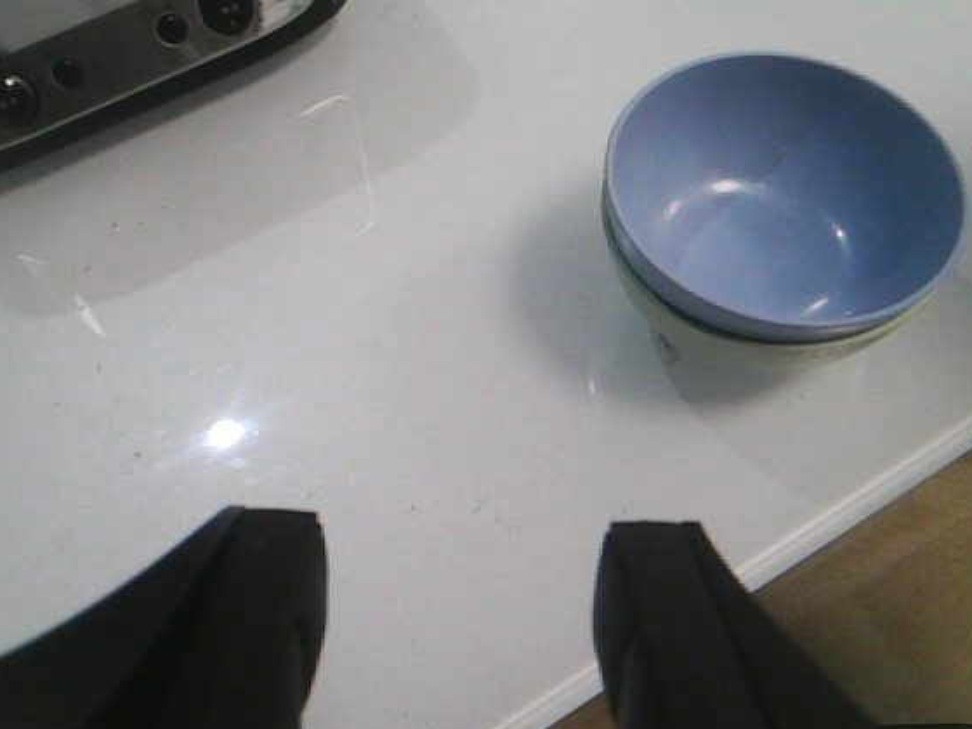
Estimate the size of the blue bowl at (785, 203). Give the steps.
Real size ≈ 13.1 cm
Opposite edges: (604, 197), (964, 197)
Apparent size = 964 - 604 = 360 px
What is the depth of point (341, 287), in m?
0.402
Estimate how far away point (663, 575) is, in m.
0.099
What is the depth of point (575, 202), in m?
0.413
